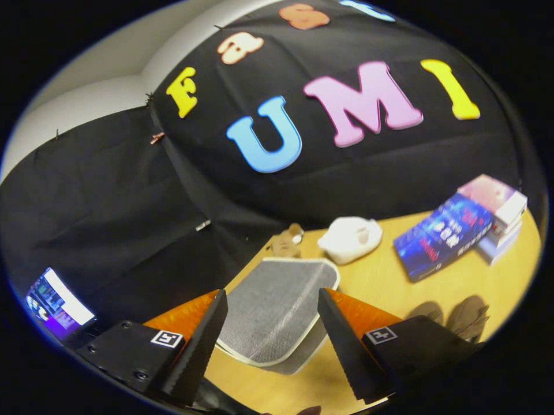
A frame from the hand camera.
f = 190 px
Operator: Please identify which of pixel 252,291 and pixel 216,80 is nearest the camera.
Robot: pixel 252,291
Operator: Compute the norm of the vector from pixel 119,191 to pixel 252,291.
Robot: 95.5 centimeters
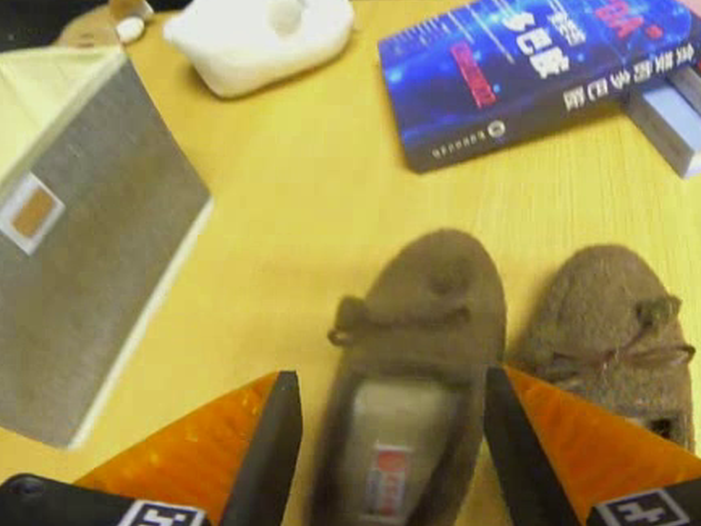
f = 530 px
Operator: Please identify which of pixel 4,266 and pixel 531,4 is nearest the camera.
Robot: pixel 4,266
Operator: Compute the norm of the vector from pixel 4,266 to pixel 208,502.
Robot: 24.0 centimeters
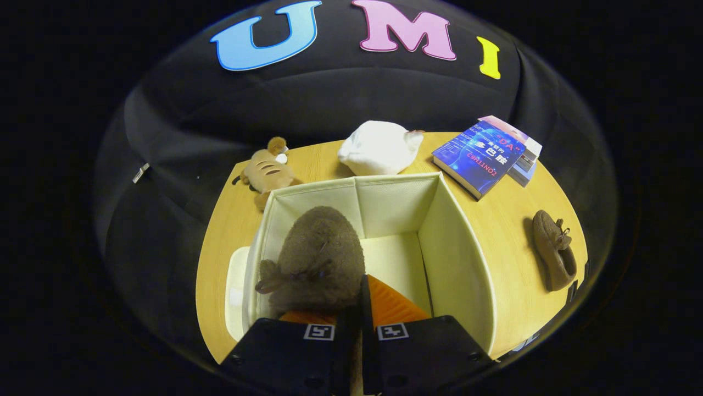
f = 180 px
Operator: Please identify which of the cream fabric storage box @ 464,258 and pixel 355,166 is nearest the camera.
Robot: the cream fabric storage box @ 464,258
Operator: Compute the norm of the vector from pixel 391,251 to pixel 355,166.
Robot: 19.9 centimeters
